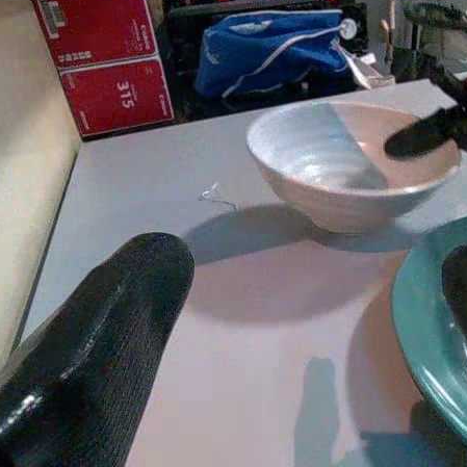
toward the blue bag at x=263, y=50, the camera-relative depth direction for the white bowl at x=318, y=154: farther
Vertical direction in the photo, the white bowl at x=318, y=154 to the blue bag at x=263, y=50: up.
